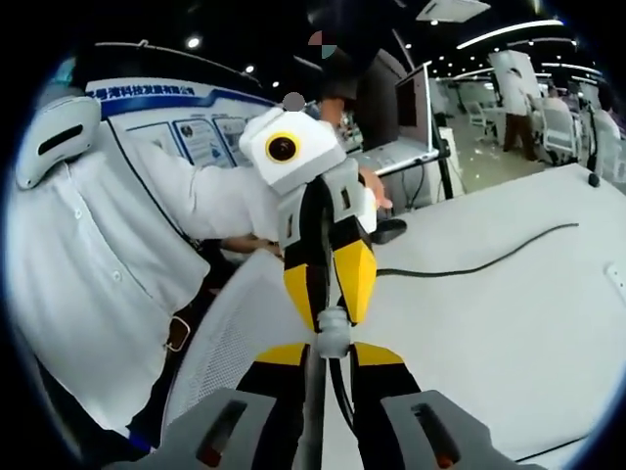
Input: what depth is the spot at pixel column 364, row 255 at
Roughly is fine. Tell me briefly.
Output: Roughly 5 in.
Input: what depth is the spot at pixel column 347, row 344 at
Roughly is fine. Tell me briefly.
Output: Roughly 4 in.
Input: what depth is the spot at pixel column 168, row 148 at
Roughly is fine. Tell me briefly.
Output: Roughly 51 in.
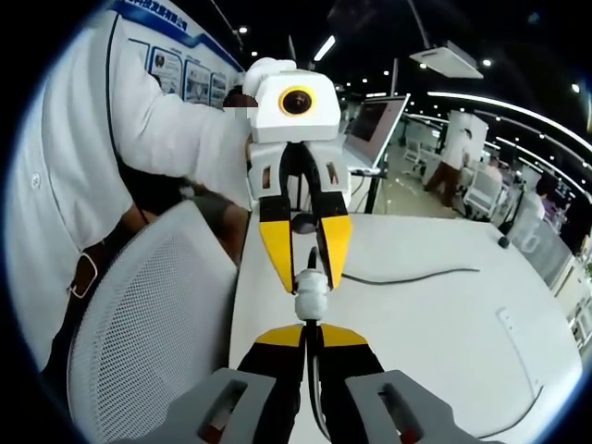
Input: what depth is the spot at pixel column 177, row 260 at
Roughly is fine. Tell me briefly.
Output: Roughly 9 in.
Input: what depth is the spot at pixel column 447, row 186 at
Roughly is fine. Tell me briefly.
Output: Roughly 106 in.
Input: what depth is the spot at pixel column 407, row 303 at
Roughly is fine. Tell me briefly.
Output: Roughly 13 in.
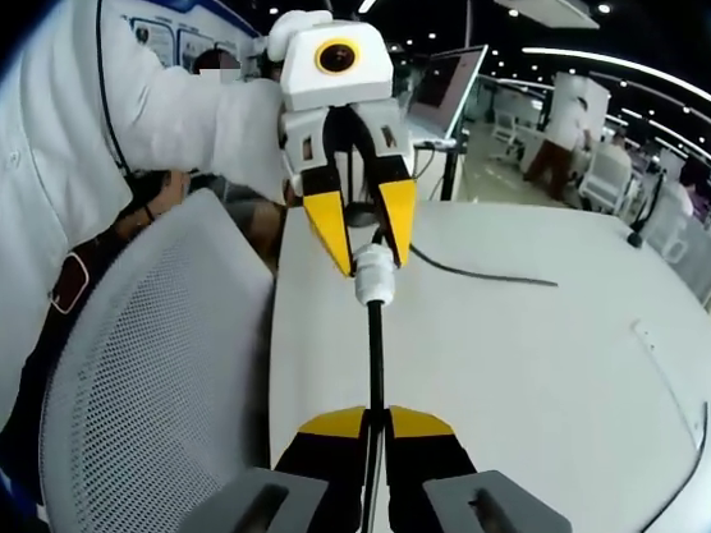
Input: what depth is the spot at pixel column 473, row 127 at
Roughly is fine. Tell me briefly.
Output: Roughly 166 in.
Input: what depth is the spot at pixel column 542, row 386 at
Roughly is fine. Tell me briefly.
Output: Roughly 9 in.
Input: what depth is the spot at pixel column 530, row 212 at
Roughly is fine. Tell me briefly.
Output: Roughly 23 in.
